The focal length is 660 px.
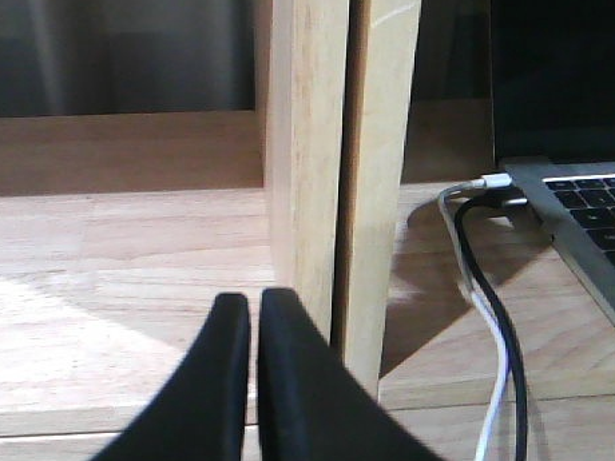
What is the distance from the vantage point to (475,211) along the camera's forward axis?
0.427 m

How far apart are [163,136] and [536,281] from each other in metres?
0.279

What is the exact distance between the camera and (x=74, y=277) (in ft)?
1.168

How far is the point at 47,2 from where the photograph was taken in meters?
0.557

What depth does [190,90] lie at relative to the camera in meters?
0.621

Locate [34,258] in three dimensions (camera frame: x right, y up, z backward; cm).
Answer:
(-15.5, -1.6, -36.8)

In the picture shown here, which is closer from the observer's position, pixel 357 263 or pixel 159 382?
pixel 357 263

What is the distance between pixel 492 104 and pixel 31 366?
0.328 m

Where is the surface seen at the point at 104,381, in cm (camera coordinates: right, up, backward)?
(-9.1, -6.8, -30.0)

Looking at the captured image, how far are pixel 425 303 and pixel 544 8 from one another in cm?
22.5

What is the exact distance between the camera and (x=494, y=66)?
17.65 inches

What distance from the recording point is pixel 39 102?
0.611 meters

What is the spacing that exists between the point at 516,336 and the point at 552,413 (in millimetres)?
37

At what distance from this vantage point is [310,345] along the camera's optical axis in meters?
0.096

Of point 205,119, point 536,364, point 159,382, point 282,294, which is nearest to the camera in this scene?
point 282,294

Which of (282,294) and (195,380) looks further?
(282,294)

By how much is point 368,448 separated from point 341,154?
18.6cm

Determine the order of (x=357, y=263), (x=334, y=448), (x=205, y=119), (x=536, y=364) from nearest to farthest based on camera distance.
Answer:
(x=334, y=448)
(x=357, y=263)
(x=536, y=364)
(x=205, y=119)

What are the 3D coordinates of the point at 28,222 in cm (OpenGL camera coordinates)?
(-17.1, 0.4, -39.7)

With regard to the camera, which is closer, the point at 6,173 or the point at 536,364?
the point at 536,364

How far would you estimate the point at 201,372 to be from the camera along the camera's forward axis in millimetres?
89

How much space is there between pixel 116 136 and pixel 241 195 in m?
0.131

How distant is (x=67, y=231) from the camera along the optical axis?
0.390 m
